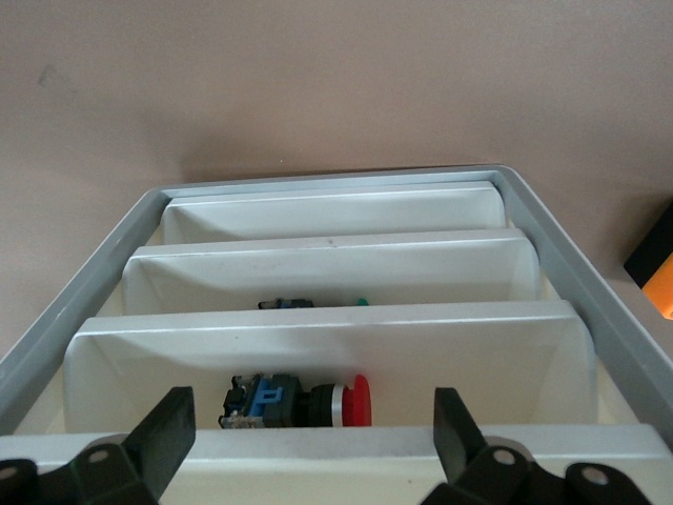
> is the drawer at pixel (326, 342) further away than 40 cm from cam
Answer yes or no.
no
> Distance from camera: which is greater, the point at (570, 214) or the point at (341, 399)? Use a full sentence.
In terms of distance to the camera, between the point at (570, 214) and the point at (341, 399) the larger belongs to the point at (570, 214).
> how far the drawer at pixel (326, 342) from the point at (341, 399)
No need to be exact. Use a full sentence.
Measured in 3D, the distance from the drawer at pixel (326, 342) to the point at (341, 399) is 3 cm.
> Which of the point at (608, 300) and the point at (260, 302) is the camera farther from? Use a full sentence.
Of the two, the point at (608, 300) and the point at (260, 302), the farther is the point at (260, 302).
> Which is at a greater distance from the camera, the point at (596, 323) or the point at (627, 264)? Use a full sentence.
Of the point at (596, 323) and the point at (627, 264), the one farther from the camera is the point at (627, 264).
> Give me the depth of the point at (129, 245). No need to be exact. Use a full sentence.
The depth of the point at (129, 245) is 27 cm.
